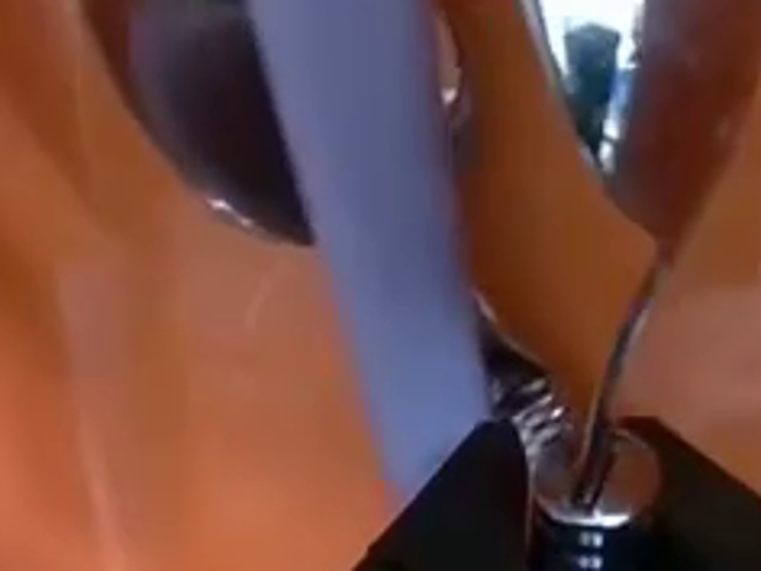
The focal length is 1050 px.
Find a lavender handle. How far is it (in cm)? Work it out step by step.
Location: (336, 127)
Opposite edges: (278, 112), (435, 79)
Size in pixels = √((435 − 278)² + (112 − 79)²) = 160 px
Physical size ≈ 1.7 cm
Depth = focal length × physical size ÷ size in pixels = 1050 × 1.7 ÷ 160 = 11.2 cm
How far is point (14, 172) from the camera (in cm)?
13.9
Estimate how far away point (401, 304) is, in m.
0.117
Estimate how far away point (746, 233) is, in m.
0.135
